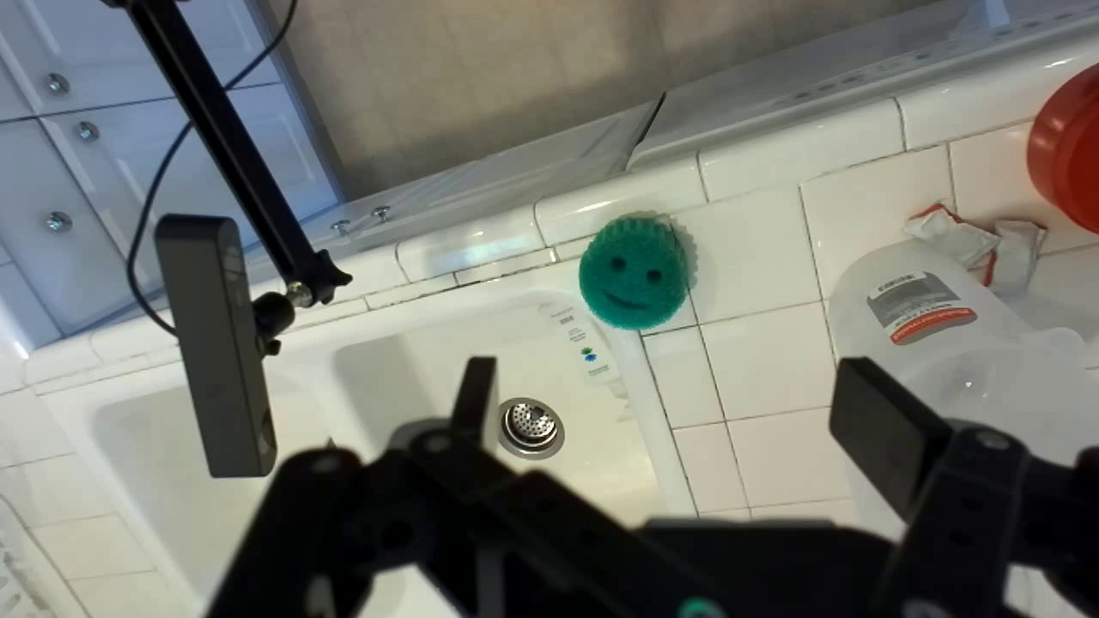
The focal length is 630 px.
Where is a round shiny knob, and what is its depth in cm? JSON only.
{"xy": [58, 221], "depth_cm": 91.0}
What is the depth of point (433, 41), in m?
1.462
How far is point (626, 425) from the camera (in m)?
0.894
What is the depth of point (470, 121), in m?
1.521
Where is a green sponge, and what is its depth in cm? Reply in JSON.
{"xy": [631, 263], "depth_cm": 55.3}
